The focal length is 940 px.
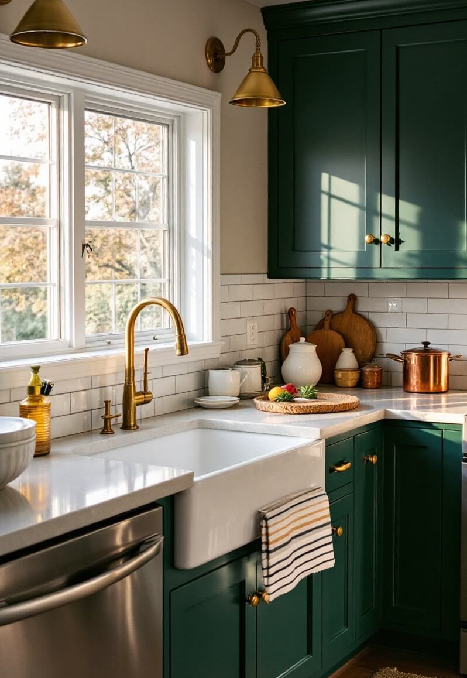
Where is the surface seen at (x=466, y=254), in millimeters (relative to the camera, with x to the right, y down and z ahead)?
(963, -348, 3876)

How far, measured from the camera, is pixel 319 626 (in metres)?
3.36

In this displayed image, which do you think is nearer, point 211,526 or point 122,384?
point 211,526

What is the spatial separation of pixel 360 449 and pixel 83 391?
111cm

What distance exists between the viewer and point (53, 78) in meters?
3.07

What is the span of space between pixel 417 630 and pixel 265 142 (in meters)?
2.22

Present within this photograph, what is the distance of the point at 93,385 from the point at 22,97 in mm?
997

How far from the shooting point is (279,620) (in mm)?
3065

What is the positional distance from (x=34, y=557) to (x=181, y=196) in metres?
2.15

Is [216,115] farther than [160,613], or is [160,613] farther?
[216,115]

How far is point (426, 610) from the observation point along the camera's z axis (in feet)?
12.4

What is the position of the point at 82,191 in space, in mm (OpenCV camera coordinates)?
(-531, -518, 3288)

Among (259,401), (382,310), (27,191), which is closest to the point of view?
(27,191)

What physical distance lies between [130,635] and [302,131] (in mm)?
2580

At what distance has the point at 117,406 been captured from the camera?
3.38 m

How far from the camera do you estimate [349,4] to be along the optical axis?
402cm

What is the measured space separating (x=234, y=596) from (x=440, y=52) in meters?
2.40

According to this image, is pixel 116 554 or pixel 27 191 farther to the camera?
pixel 27 191

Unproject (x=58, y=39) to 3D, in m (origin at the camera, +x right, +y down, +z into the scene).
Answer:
(-0.46, -0.79, 2.46)

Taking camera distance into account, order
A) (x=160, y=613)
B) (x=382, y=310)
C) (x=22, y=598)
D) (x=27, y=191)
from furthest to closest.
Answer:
(x=382, y=310) → (x=27, y=191) → (x=160, y=613) → (x=22, y=598)

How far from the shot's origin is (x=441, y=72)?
389 cm

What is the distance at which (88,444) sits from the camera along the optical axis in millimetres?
3000

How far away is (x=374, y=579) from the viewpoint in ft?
12.5
